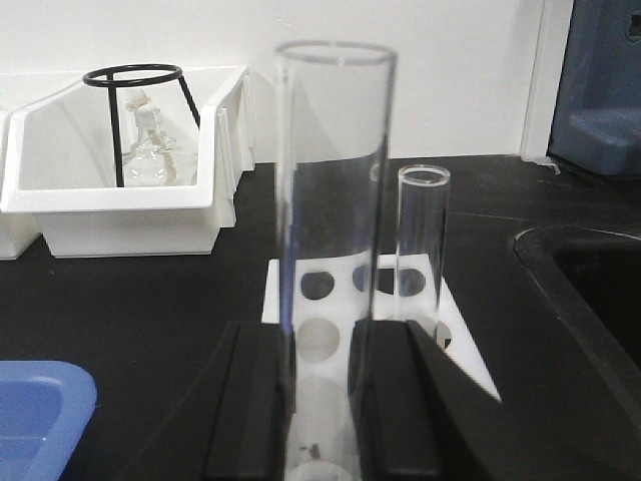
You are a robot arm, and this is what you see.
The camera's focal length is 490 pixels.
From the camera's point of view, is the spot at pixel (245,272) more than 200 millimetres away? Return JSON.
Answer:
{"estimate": true}
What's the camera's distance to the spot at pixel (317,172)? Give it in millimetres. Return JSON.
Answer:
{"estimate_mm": 90}
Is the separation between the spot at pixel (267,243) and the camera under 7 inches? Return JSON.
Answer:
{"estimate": false}
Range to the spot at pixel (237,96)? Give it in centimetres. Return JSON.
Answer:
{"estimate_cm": 48.7}
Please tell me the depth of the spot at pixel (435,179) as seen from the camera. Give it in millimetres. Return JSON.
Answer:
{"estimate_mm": 147}
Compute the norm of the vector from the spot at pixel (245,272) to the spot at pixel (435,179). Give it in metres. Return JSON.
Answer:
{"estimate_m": 0.256}
